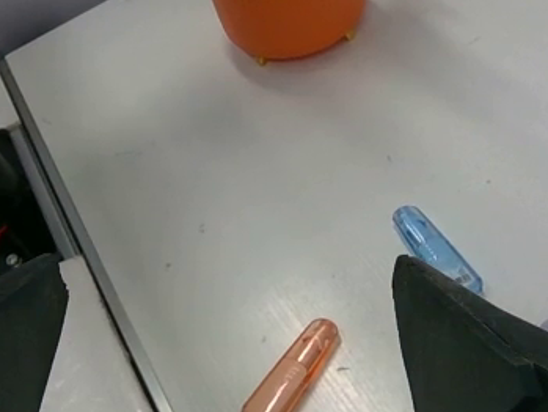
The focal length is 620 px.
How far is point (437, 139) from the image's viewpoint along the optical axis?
49.6 cm

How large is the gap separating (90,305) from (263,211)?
15.2 cm

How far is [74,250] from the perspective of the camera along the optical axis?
1.664ft

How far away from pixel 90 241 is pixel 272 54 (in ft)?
0.779

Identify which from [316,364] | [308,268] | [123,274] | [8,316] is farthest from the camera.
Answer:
[123,274]

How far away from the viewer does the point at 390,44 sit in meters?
0.577

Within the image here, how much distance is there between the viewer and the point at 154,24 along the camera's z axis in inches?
26.99

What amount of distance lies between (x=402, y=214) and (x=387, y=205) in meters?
0.022

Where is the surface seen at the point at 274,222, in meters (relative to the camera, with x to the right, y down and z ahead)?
(-0.001, 0.013, 0.483)

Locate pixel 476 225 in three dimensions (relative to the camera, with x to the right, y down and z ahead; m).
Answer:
(0.143, 0.014, 0.442)

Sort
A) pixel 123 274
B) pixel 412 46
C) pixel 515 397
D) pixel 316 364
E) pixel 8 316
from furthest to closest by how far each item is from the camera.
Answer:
pixel 412 46 → pixel 123 274 → pixel 316 364 → pixel 8 316 → pixel 515 397

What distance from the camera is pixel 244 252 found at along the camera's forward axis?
472mm

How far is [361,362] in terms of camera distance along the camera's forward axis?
401 mm

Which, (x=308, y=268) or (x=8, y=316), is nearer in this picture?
(x=8, y=316)

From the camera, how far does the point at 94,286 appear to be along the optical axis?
1.575 ft

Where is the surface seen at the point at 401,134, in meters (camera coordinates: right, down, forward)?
(0.103, -0.059, 0.507)

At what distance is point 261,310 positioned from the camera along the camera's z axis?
44.0cm

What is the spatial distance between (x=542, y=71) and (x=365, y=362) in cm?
29.2

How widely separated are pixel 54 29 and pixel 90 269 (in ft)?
1.217

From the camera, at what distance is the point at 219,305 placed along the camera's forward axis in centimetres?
45.0

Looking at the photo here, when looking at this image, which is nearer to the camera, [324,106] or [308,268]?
[308,268]

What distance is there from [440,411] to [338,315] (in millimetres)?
314

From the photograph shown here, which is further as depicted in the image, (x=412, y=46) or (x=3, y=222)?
(x=412, y=46)
